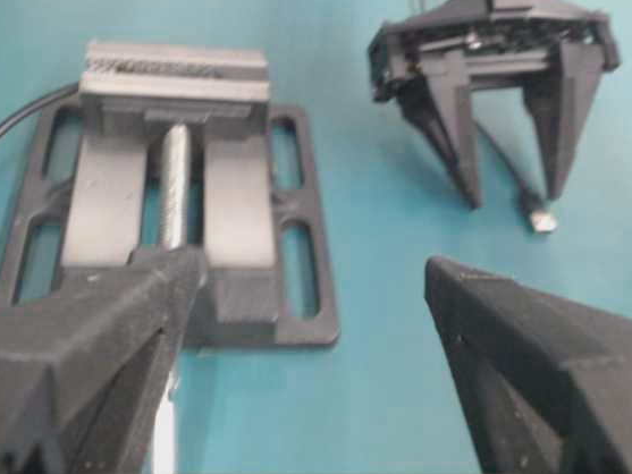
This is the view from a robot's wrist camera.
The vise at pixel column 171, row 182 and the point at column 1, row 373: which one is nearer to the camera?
the point at column 1, row 373
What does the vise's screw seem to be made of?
The screw seems to be made of metal.
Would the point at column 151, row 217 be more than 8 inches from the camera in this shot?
yes
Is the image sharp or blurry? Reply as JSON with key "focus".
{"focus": "blurry"}
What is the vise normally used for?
Holding workpieces firmly in place
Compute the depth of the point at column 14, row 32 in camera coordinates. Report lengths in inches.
approximately 19.8 inches
